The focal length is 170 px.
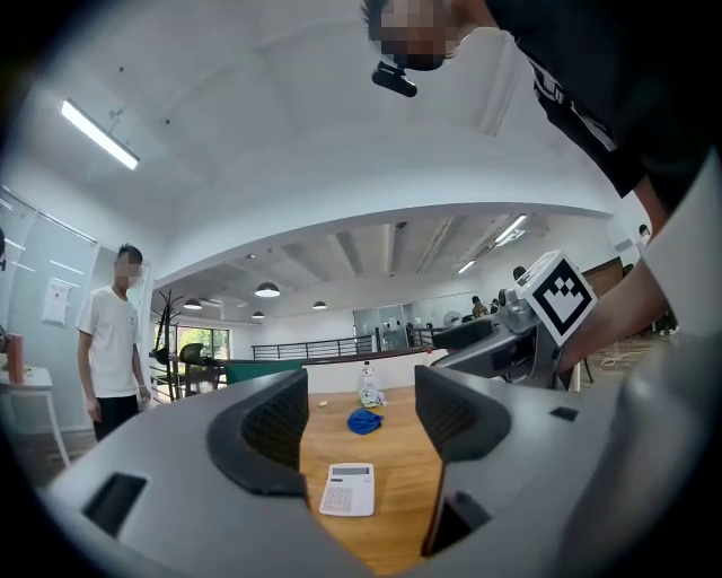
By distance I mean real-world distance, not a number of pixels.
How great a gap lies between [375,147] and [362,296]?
15.548 ft

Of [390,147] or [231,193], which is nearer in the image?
[390,147]

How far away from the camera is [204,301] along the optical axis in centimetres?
400.1

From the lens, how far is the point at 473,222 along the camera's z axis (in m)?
3.54

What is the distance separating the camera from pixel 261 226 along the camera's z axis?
5.131 feet

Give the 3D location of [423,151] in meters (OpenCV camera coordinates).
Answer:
(0.702, -1.507, 1.543)

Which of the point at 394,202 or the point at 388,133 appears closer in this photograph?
the point at 394,202

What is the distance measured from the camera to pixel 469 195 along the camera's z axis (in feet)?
4.41

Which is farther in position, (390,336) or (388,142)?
(390,336)

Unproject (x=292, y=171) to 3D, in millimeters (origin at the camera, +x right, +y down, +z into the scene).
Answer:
(-822, -1389, 1733)

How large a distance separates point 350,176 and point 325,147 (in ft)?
2.44

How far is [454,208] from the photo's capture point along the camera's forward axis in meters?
1.39

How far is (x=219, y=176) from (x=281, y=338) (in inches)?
221.54

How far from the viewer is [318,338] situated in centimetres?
604.9

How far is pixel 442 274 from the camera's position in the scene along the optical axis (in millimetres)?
5663

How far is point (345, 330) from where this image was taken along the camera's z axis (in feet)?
19.90

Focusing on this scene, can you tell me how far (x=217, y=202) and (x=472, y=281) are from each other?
7.08 m

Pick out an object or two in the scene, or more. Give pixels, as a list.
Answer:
- calculator (346, 491)
